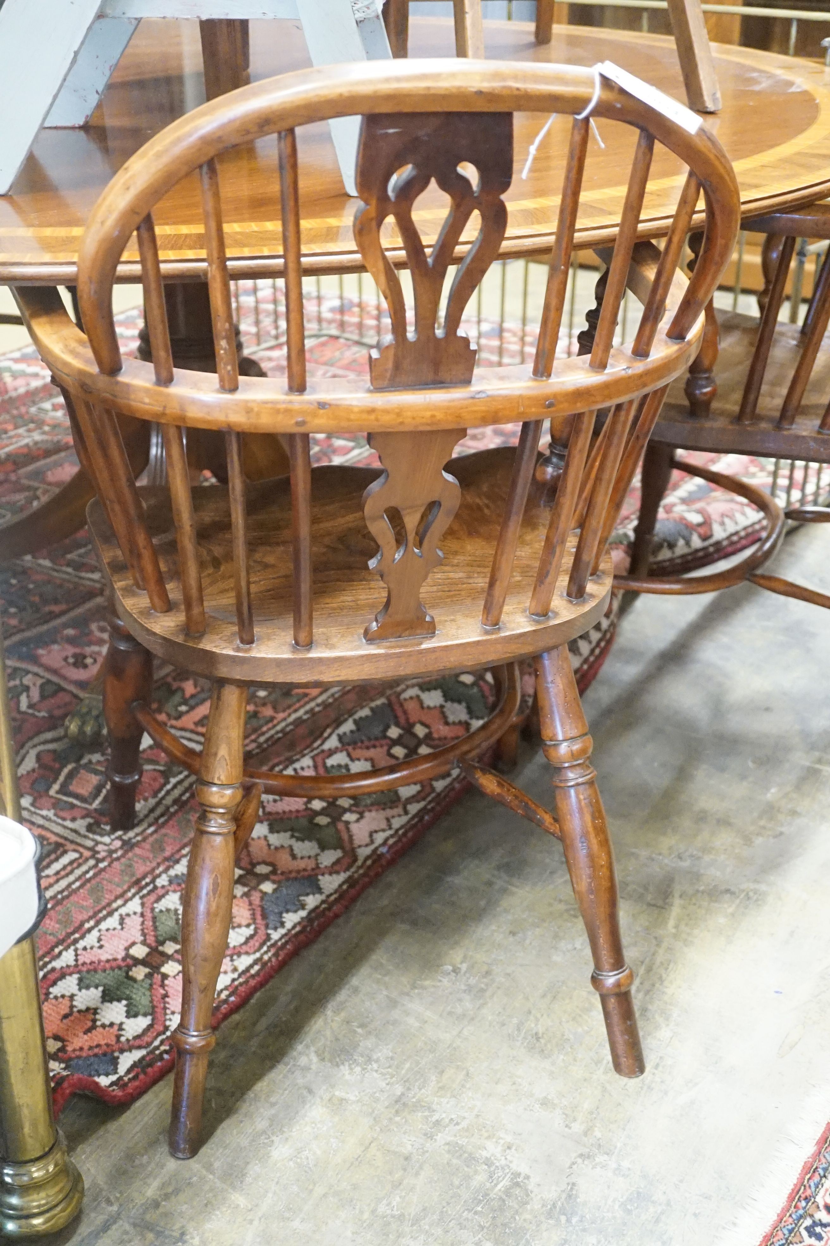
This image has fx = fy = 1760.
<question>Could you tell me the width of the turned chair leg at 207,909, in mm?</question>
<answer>I'd put it at 42 mm.</answer>
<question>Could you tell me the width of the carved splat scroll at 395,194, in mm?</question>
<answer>I'd put it at 109 mm.</answer>
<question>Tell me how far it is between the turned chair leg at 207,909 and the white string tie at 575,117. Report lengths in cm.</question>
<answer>It comes to 77.5 cm.</answer>
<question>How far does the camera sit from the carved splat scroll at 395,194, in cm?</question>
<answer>Its depth is about 128.6 cm.</answer>
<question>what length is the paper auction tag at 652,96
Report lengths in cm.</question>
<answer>About 9.0 cm.</answer>
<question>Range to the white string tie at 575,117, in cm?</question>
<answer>130.5 cm, roughly.</answer>
